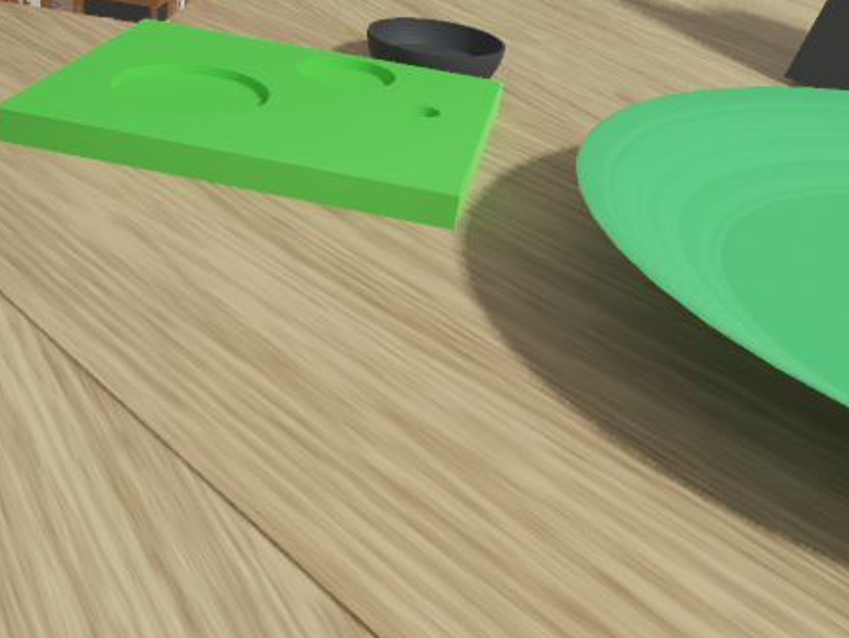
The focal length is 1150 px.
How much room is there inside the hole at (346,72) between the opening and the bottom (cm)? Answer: 0.4
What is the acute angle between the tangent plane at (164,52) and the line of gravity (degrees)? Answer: 90
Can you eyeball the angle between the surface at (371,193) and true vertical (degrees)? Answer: 0
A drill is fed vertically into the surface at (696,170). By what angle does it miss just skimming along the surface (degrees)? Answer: 63
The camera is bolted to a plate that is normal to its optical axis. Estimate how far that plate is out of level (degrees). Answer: 62
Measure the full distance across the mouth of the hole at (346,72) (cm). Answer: 3.3
